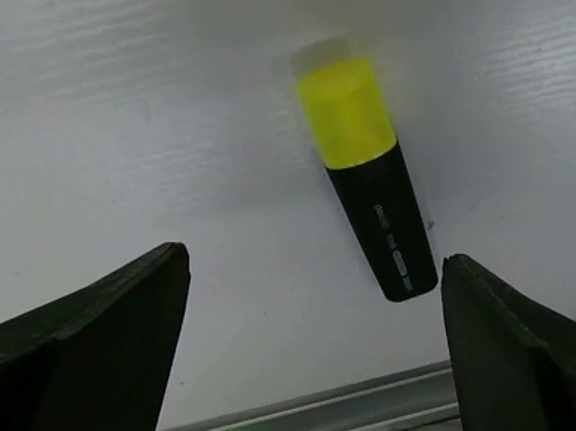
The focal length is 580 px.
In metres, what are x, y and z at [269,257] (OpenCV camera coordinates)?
(-0.007, 0.017, 0.239)

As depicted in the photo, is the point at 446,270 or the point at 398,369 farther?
the point at 398,369

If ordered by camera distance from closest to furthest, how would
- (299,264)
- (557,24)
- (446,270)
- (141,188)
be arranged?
1. (446,270)
2. (557,24)
3. (141,188)
4. (299,264)

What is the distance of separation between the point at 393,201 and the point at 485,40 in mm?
65

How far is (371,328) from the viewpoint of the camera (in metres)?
0.264

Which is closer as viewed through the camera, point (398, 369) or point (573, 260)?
point (573, 260)

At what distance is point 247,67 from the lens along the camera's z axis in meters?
0.195

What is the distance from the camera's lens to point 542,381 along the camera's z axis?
7.3cm

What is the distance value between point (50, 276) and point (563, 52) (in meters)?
0.213

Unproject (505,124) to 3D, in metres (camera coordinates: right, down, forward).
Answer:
(0.082, -0.034, 0.210)

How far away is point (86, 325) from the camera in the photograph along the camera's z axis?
0.094m

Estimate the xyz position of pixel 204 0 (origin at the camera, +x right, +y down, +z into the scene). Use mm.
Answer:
(-26, -68, 183)

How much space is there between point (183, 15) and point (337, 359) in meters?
0.168

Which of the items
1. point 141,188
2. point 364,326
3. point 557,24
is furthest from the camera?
point 364,326

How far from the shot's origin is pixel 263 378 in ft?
0.914

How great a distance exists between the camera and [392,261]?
22.7 centimetres

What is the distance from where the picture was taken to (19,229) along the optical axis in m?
0.227

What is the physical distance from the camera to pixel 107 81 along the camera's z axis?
0.196 meters

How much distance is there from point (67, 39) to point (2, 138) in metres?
0.044

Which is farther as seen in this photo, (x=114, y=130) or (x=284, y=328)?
(x=284, y=328)

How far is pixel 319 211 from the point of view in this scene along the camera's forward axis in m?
0.228

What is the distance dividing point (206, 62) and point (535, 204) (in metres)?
0.141
